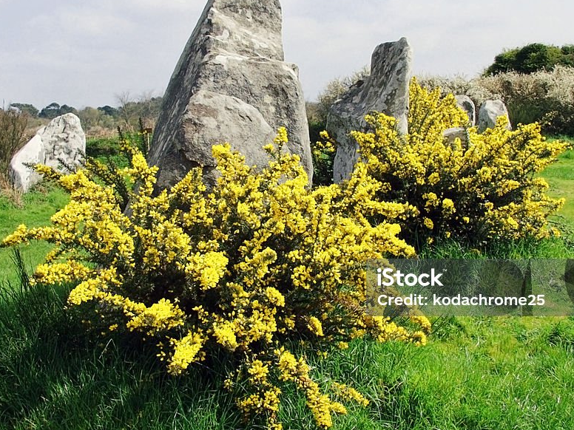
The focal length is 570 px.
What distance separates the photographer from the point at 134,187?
149 inches

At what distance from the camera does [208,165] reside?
362 cm

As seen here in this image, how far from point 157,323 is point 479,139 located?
383 cm

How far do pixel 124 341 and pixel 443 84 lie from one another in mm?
17101

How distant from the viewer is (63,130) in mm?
12833

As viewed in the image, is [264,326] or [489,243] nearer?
[264,326]

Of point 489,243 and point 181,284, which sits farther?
point 489,243

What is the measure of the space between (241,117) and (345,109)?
326 centimetres

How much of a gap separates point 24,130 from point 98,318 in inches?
505

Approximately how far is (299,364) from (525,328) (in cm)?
199

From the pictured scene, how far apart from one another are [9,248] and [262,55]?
16.2 feet

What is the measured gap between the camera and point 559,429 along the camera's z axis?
269 cm

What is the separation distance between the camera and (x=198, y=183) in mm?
3236

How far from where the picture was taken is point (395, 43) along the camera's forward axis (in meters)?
6.14

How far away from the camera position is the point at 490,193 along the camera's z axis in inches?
188

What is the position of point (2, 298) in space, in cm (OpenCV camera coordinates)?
(-170, 50, 346)

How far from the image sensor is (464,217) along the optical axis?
4.55 metres

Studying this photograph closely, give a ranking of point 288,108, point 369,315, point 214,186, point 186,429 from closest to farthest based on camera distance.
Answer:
point 186,429, point 369,315, point 214,186, point 288,108

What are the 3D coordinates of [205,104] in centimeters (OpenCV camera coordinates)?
(-54, -73, 376)

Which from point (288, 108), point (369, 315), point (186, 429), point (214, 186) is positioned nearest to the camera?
point (186, 429)

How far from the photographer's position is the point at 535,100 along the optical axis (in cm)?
1607

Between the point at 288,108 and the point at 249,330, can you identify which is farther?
the point at 288,108

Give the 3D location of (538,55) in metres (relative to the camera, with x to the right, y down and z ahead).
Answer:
(9.15, -5.81, 20.60)
